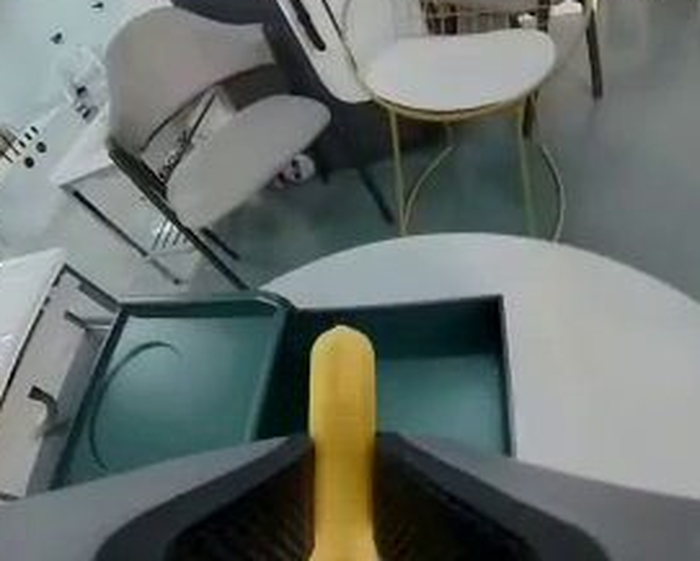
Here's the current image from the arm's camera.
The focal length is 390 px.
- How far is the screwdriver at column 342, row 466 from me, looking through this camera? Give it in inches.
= 4.3
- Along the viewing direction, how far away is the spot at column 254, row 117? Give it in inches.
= 38.4
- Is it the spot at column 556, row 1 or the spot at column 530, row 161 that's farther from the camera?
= spot at column 530, row 161
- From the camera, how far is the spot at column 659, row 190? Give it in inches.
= 35.1
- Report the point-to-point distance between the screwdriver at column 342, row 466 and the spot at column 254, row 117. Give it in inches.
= 40.4
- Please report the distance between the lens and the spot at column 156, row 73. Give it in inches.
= 34.8
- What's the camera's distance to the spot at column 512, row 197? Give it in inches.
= 42.0
